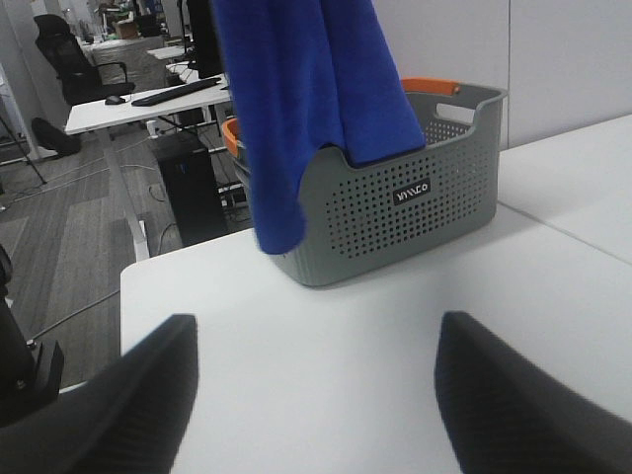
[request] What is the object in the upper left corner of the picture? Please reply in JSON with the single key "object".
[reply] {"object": "black office chair"}
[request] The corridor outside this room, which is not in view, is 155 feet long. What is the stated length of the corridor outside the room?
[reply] 155 feet
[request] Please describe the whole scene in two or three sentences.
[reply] A white tabletop fills much of the view, and a grey perforated container with some orange material at its rim stands on it, with blue fabric draped over its edge. Behind it, to the left, are a white desk with a keyboard and a black chair on a dark grey floor. Two dark, blurred gripper fingers are visible at the bottom of the image.
[request] Quick one: the basket at pixel x=395, y=207 nearer the lens than the surface at x=475, y=429?
[reply] No
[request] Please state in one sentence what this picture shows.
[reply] The picture shows a grey perforated basket on a white table, with blue fabric hanging down in front of it and over its edge.
[request] Which is nearest the camera out of the point at pixel x=80, y=69 and the surface at x=347, y=190? Tell me briefly.
[reply] The surface at x=347, y=190, it seems.
